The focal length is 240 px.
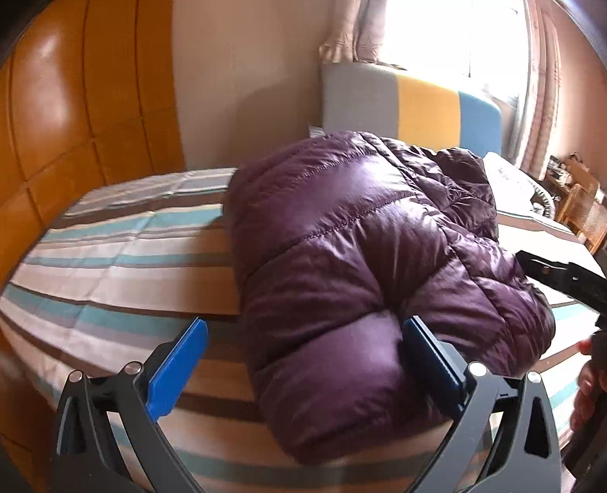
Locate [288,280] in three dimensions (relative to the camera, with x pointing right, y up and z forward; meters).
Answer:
(-0.009, -0.022, 0.149)

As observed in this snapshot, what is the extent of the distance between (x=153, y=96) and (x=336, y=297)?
1414mm

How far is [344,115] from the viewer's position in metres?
0.946

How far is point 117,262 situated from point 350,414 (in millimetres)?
369

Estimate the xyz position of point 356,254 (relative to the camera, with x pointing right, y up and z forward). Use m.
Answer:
(0.034, -0.005, 0.152)

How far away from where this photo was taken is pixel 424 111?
0.908m

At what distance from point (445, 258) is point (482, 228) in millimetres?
98

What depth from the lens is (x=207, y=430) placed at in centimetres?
12.6

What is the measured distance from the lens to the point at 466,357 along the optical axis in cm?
9.6

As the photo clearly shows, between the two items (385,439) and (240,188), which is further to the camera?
(240,188)

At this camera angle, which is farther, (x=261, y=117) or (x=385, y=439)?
(x=261, y=117)

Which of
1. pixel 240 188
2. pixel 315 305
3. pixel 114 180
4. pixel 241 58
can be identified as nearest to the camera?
pixel 315 305

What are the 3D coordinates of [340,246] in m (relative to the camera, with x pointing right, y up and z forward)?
(0.024, 0.000, 0.156)

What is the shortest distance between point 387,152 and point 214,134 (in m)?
1.391

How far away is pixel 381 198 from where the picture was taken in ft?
0.588

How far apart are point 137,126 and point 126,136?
0.315 feet

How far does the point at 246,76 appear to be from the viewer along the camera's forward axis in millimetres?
1066

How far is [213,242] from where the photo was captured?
31.0 cm

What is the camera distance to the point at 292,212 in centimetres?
18.6

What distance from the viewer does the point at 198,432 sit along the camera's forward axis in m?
0.123

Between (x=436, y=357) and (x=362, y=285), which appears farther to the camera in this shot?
(x=362, y=285)

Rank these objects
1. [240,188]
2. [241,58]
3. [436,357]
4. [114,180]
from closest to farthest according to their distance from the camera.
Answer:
[436,357] → [240,188] → [114,180] → [241,58]
